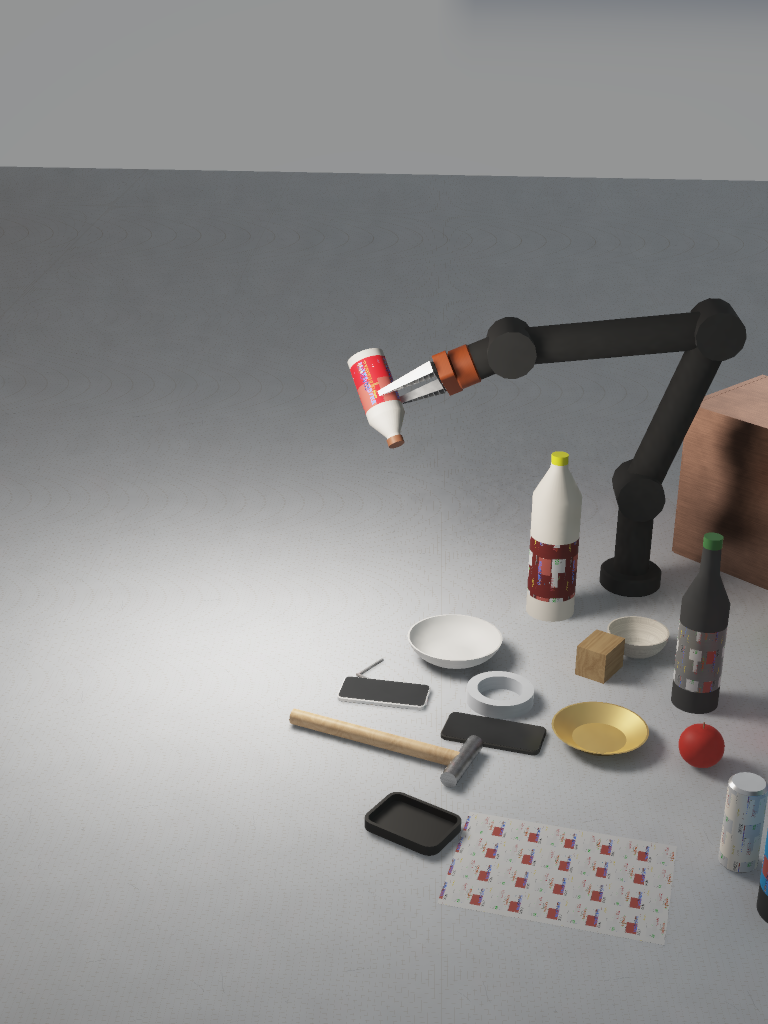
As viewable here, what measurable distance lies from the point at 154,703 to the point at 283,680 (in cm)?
22.0

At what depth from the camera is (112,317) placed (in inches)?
170.60

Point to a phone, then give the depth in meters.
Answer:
[384, 693], 2.344 meters

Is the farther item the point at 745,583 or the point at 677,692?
the point at 745,583

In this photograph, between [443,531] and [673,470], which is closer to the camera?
[443,531]

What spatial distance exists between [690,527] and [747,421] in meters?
0.27

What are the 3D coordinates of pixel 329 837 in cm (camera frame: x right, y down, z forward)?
(-7.7, 45.9, 200.5)

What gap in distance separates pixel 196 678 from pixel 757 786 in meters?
0.96

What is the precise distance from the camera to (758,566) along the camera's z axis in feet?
8.93

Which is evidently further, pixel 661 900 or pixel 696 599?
pixel 696 599

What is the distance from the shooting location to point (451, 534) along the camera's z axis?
2933 mm

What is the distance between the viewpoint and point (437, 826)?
202.6 cm

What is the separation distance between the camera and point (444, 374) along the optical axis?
2532mm

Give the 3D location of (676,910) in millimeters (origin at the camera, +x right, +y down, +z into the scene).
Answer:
(385, 525, 1872)

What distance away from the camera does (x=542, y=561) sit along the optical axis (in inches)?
100.47

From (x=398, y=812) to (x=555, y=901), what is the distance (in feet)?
0.92

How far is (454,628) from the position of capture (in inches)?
99.44

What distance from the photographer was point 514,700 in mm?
2299
